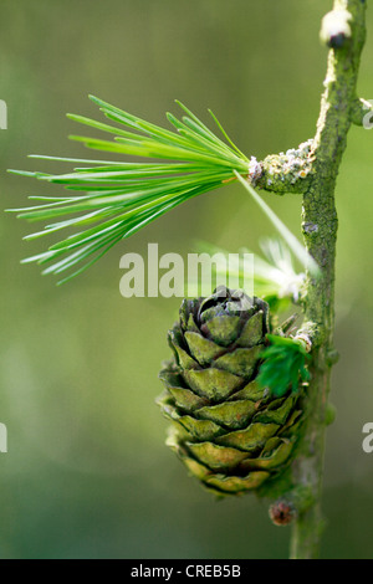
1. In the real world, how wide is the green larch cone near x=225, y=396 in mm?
Close to 21 millimeters.
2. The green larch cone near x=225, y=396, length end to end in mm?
I'd guess 29 millimeters.
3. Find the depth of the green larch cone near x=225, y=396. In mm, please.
It's 125 millimeters away.
